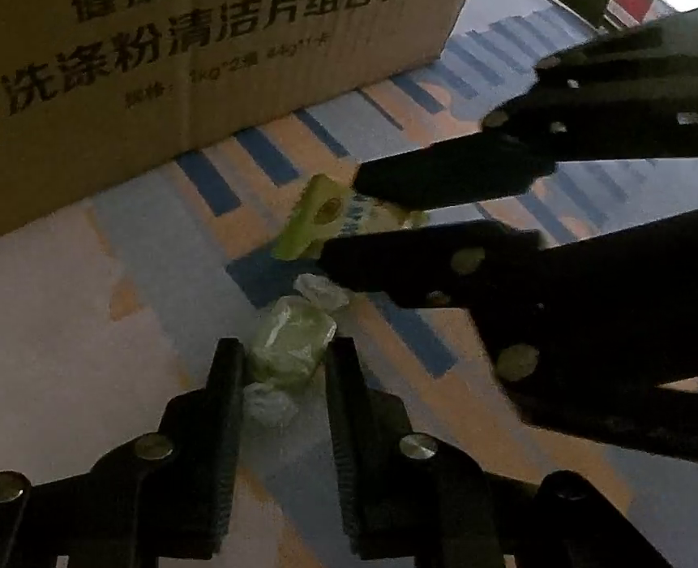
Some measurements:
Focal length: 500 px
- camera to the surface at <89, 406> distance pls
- 0.116 m
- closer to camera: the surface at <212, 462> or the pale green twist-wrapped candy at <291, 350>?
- the surface at <212, 462>
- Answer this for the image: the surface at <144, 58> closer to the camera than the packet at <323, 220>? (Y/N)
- Y
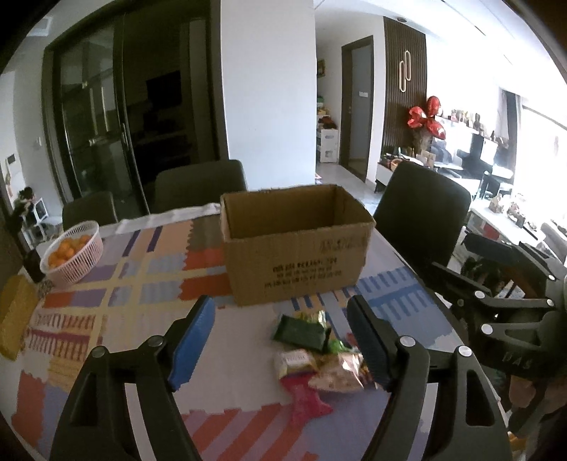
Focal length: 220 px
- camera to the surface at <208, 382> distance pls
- 0.257 m
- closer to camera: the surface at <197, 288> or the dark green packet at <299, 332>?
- the dark green packet at <299, 332>
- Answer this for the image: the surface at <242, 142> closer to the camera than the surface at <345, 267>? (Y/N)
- N
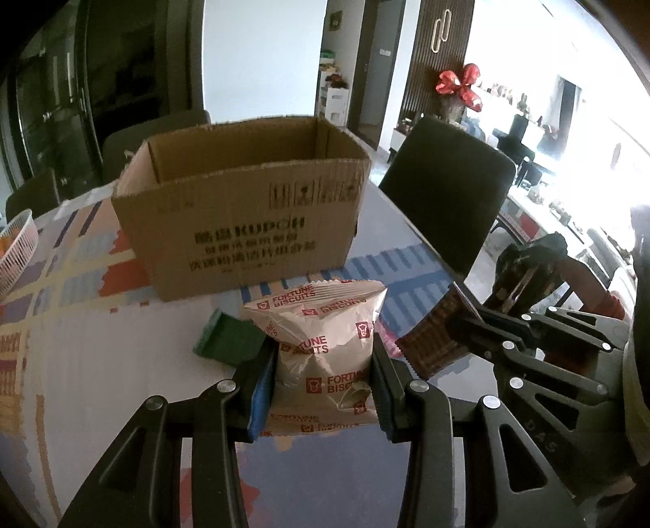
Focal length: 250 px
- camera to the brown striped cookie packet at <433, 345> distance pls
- 0.160 m
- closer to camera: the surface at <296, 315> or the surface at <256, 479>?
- the surface at <296, 315>
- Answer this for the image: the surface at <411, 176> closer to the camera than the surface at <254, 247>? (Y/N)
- N
